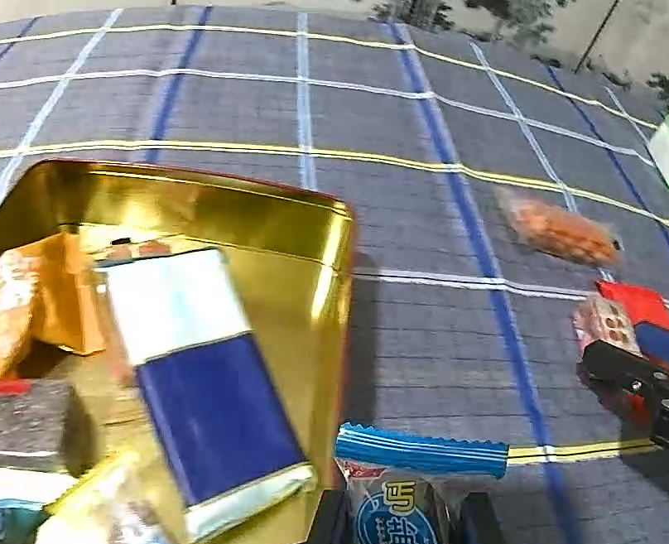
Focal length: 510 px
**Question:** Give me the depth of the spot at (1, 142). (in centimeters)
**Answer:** It's roughly 31.6 cm from the lens.

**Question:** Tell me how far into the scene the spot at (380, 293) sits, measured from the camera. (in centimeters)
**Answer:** Around 27.5 cm.

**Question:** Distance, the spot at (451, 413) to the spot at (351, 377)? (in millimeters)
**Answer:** approx 51 mm

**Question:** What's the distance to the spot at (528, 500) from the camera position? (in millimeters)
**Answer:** It's 208 mm away.

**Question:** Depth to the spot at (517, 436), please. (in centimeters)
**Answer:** 23.0 cm from the camera.

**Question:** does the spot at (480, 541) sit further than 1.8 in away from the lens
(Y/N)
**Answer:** Y

